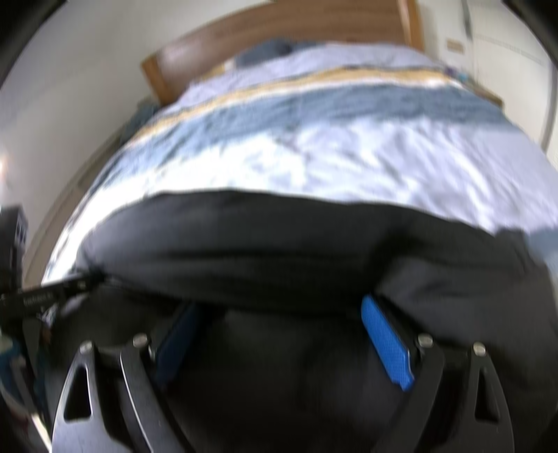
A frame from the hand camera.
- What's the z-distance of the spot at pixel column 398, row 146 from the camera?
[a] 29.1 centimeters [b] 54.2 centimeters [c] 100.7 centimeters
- a
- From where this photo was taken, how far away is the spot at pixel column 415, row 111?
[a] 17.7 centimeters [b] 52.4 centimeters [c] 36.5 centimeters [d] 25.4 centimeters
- c
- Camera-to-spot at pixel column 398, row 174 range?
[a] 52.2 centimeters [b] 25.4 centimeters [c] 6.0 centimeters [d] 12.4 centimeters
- b
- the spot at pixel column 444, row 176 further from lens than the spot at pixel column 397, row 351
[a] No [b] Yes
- b
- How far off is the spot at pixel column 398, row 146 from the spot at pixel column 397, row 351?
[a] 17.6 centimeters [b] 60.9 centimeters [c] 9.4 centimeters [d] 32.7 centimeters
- d
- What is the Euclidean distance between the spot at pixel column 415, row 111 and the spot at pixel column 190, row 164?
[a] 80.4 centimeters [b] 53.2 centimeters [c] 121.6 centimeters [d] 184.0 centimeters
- b
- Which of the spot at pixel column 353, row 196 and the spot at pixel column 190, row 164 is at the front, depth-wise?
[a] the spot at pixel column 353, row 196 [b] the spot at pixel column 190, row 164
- a
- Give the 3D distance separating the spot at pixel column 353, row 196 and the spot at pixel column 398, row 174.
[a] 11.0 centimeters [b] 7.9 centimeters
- b
